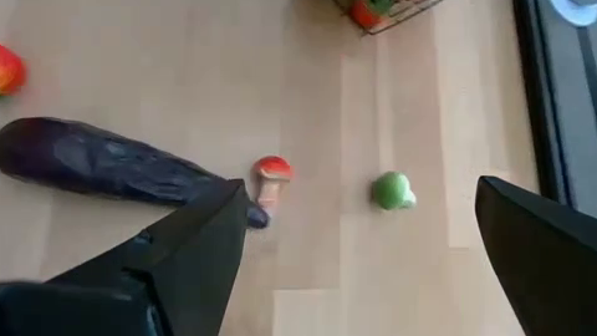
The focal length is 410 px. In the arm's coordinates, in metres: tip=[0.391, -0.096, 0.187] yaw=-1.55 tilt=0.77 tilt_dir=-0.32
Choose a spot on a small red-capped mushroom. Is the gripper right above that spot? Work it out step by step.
Small red-capped mushroom: pixel (268, 181)
Going straight down, the gripper lands at: (246, 248)
Offset right in the picture ≈ 0.010 m
Offset up in the picture ≈ 0.045 m
Picture right, in the arm's axes = (cos(yaw), sin(yaw)) = (cos(-1.55), sin(-1.55)) = (0.021, -1.000)
Picture up, in the arm's axes = (-sin(yaw), cos(yaw)) = (1.000, 0.021)
Move = offset right × picture right + offset up × picture up = 0.010 × (0.021, -1.000) + 0.045 × (1.000, 0.021) = (0.045, -0.009) m
Target = tip + move = (0.391, -0.096) + (0.045, -0.009) = (0.436, -0.105) m
Length of the move = √(0.045² + (-0.009)²) = 0.046 m
Lined up (within 0.02 m)? 0.046 ≥ 0.02, so no
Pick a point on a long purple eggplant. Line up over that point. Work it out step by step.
Long purple eggplant: pixel (108, 166)
Going straight down, the gripper lands at: (246, 248)
Offset right in the picture ≈ -0.087 m
Offset up in the picture ≈ 0.040 m
Picture right, in the arm's axes = (cos(yaw), sin(yaw)) = (cos(-1.55), sin(-1.55)) = (0.021, -1.000)
Picture up, in the arm's axes = (-sin(yaw), cos(yaw)) = (1.000, 0.021)
Move = offset right × picture right + offset up × picture up = -0.087 × (0.021, -1.000) + 0.040 × (1.000, 0.021) = (0.038, 0.088) m
Target = tip + move = (0.391, -0.096) + (0.038, 0.088) = (0.429, -0.008) m
Length of the move = √(0.038² + 0.088²) = 0.096 m
Lined up already (within 0.02 m)? 0.096 ≥ 0.02, so no
